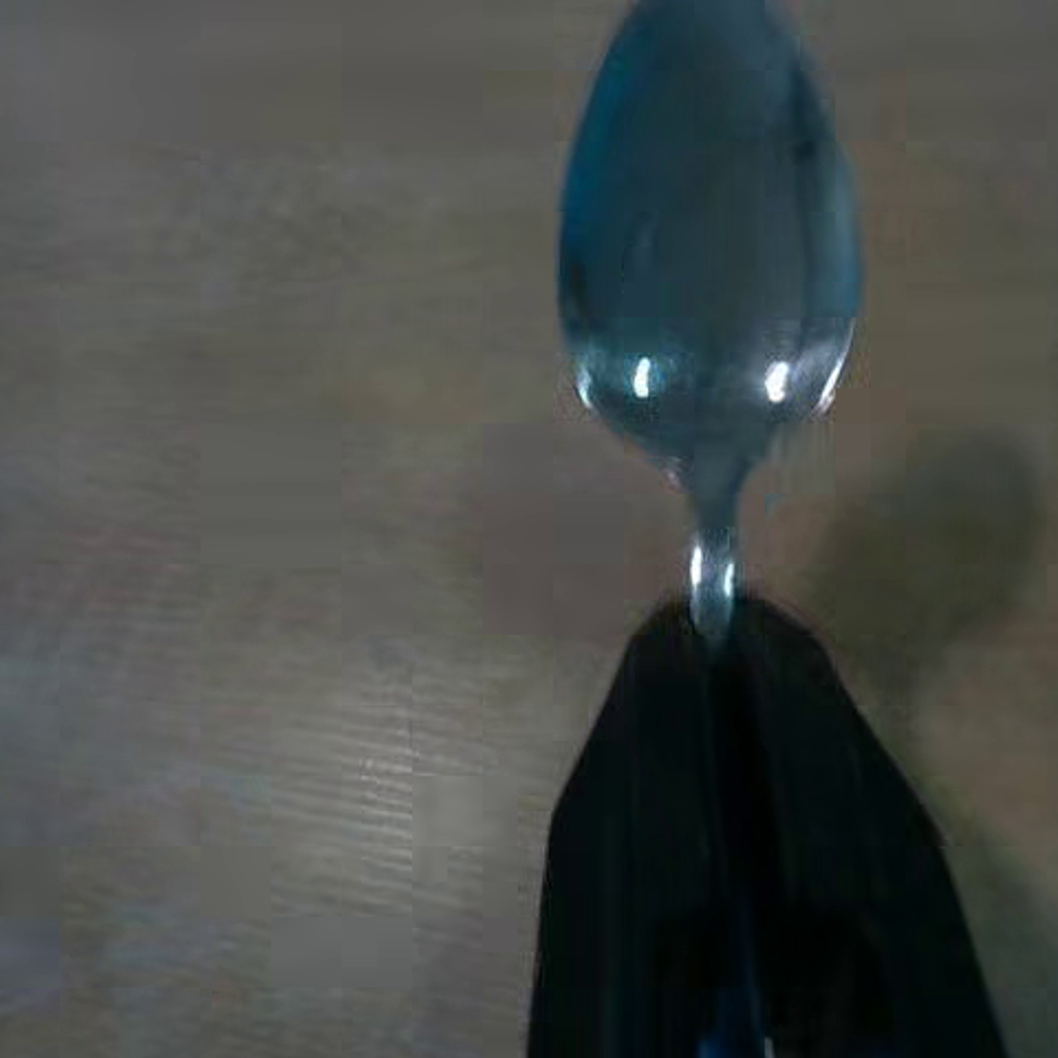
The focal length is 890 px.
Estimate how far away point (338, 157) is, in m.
0.257
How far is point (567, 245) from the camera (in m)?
0.110
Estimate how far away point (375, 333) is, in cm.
21.2
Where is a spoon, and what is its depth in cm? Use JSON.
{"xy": [706, 241], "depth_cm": 10.8}
